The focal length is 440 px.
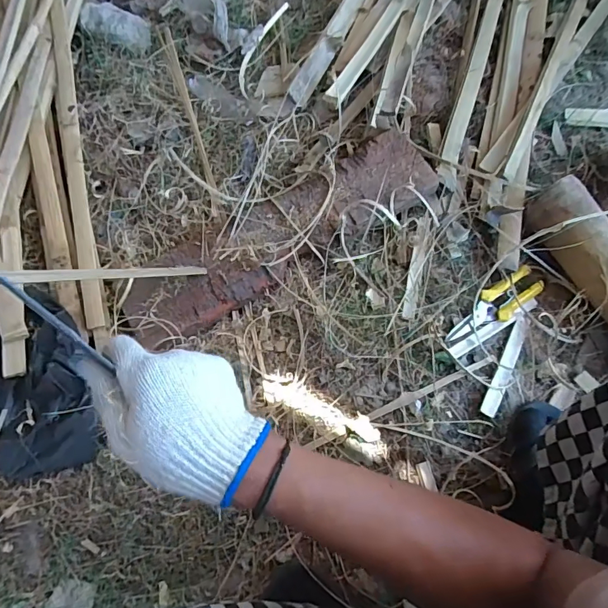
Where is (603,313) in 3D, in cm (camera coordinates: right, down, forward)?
(42.3, 1.3, 62.6)

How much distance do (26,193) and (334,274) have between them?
492mm

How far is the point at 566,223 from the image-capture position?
598 millimetres

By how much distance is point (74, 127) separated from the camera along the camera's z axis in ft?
2.25

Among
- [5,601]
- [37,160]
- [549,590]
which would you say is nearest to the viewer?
[549,590]

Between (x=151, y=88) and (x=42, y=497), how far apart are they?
63.2 cm

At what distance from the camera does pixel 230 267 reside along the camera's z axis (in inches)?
24.37

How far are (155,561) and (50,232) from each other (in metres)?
0.47

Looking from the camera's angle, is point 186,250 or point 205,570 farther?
point 186,250

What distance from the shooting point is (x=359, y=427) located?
0.59m

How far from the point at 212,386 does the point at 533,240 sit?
0.52 meters

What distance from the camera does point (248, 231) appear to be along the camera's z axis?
0.64 metres

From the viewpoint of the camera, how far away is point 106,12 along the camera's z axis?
0.78 metres

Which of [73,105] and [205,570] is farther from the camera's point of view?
[73,105]

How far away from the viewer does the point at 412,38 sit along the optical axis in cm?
70.1

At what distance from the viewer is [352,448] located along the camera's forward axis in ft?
1.95

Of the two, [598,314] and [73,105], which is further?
[73,105]

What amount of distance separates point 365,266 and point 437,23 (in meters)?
0.49

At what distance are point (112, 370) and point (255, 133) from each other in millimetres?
528

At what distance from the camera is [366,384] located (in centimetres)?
61.8

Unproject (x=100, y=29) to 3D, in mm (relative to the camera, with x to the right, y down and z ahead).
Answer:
(-354, -477, 771)

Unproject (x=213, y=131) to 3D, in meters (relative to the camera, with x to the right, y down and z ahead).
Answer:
(-0.150, -0.286, 0.732)

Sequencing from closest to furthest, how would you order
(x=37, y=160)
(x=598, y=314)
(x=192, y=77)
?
(x=598, y=314)
(x=37, y=160)
(x=192, y=77)
